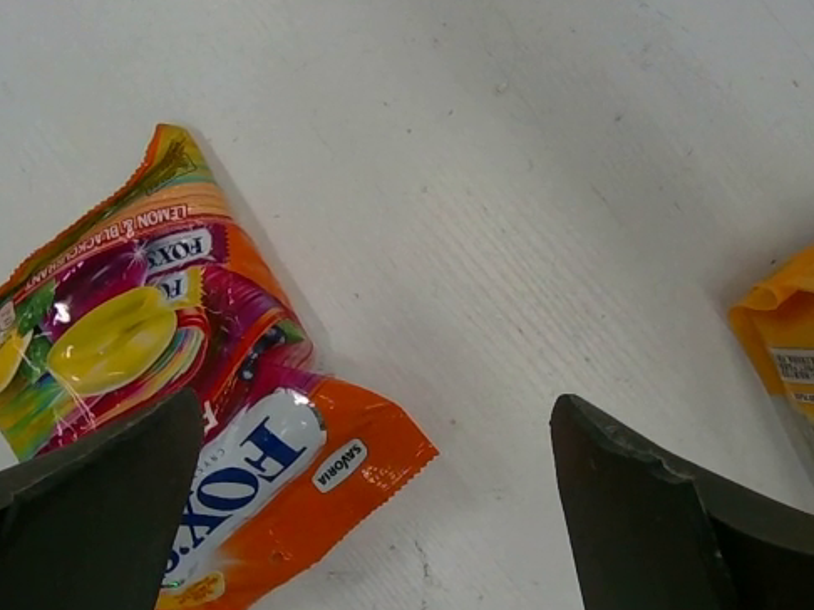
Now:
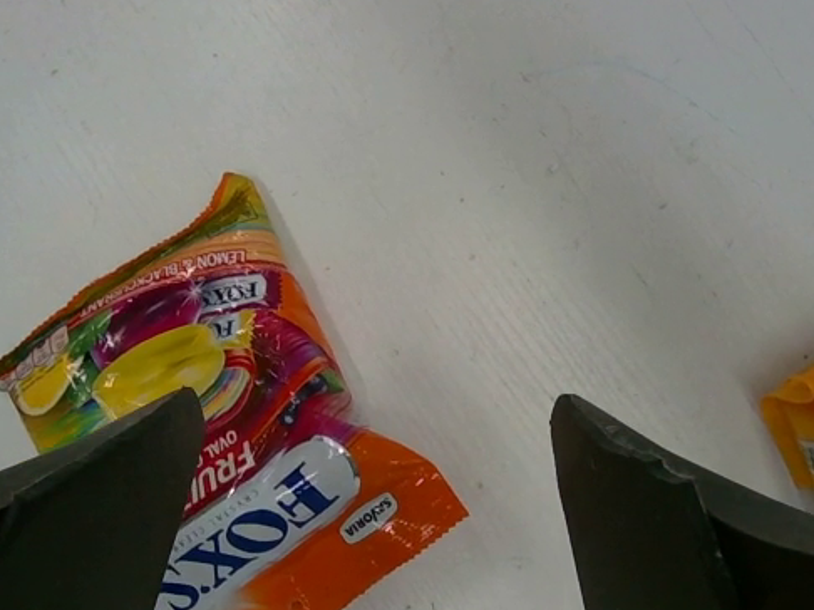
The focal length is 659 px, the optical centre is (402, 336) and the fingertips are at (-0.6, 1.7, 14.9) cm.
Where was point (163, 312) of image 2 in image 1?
[109, 277]
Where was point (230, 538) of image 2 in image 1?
[201, 499]
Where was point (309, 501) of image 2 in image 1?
[276, 455]
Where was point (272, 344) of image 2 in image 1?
[223, 300]
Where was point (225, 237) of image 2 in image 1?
[164, 192]
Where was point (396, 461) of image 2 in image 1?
[361, 407]
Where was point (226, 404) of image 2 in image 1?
[183, 365]
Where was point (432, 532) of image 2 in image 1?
[405, 473]
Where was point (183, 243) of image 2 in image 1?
[122, 203]
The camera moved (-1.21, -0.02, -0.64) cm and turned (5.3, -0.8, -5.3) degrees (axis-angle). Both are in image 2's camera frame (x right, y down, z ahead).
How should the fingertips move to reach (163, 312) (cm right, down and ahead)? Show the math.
Same point in image 1: (109, 277)
Lens distortion: small
Corrected for the turn = (109, 277) rotated by (-5.3, 0.8, 5.3) degrees = (125, 312)
Disparity in x = 125 − 163 = -38 px
Pixels from centre = 125 − 402 = -277 px
Depth = (focal length × move right − pixels from centre × move ahead) ÷ disparity = (659 × (-1.21) − (-277) × (-0.64)) ÷ (-38) = (-797.39 − 177.28) ÷ (-38) = -974.67 ÷ (-38) = 25.6 cm
Right of the camera = (x − centre x) × depth ÷ focal length = (163 − 402) × 25.6 ÷ 659 = -9.3 cm
Down from the camera = (y − centre y) × depth ÷ focal length = (312 − 336) × 25.6 ÷ 659 = -0.9 cm
From the fingertips = (right, down, depth) − fingertips = (-9.3, -0.9, 25.6) − (-0.6, 1.7, 14.9) = (-8.7, -2.6, 10.7) cm
Would closing now pinch that exact spot? no
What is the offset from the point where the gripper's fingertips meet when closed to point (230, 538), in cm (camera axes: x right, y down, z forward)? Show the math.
Same point in image 1: (201, 499)
Lens distortion: small
Corrected for the turn = (201, 499) rotated by (-5.3, 0.8, 5.3) degrees = (189, 545)
Disparity in x = 189 − 230 = -41 px
Pixels from centre = 189 − 402 = -213 px
Depth = (focal length × move right − pixels from centre × move ahead) ÷ disparity = (659 × (-1.21) − (-213) × (-0.64)) ÷ (-41) = (-797.39 − 136.32) ÷ (-41) = -933.71 ÷ (-41) = 22.8 cm
Right of the camera = (x − centre x) × depth ÷ focal length = (230 − 402) × 22.8 ÷ 659 = -6.0 cm
Down from the camera = (y − centre y) × depth ÷ focal length = (538 − 336) × 22.8 ÷ 659 = 7.0 cm
From the fingertips = (right, down, depth) − fingertips = (-6.0, 7.0, 22.8) − (-0.6, 1.7, 14.9) = (-5.4, 5.3, 7.9) cm
Would closing now pinch that exact spot? no
